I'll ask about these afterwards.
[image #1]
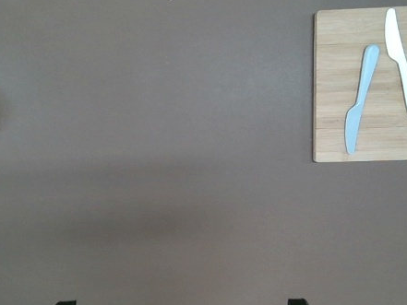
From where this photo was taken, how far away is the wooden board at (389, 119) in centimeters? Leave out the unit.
57.5
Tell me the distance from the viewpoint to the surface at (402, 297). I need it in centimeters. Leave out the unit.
61.6
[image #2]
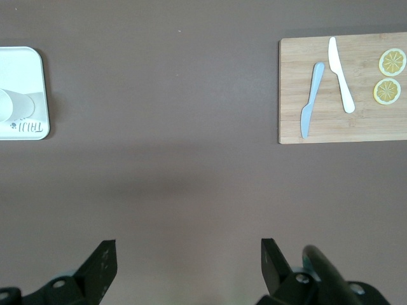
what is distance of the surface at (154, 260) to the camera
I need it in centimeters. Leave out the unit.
66.5
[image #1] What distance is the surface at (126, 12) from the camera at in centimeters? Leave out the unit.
59.1
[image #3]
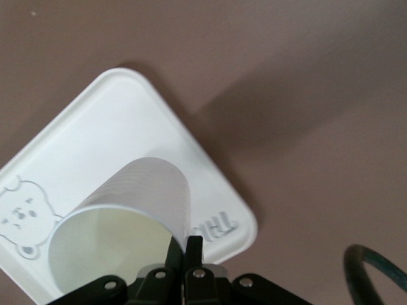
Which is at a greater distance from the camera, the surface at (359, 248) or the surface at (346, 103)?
surface at (346, 103)
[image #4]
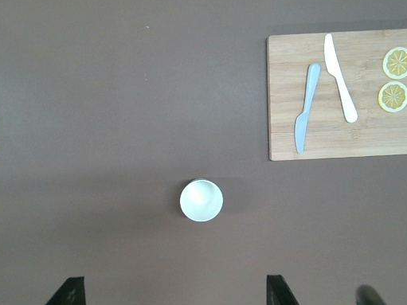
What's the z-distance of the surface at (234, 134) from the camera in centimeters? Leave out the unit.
62.1
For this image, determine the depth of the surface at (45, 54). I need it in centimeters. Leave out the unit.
59.9
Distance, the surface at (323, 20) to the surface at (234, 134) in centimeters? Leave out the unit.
27.7
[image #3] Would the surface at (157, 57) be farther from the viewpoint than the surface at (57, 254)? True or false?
True.
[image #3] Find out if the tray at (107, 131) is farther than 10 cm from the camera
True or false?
True.
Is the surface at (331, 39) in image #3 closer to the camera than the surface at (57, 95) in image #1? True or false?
True.
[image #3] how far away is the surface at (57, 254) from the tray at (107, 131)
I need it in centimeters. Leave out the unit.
15.2
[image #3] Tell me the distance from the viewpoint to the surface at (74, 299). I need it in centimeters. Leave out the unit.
10.2
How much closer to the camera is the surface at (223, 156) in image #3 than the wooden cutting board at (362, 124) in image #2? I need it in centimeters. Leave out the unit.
29.3
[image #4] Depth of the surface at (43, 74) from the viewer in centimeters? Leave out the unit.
60.2
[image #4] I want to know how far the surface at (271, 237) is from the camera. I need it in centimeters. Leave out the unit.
64.0
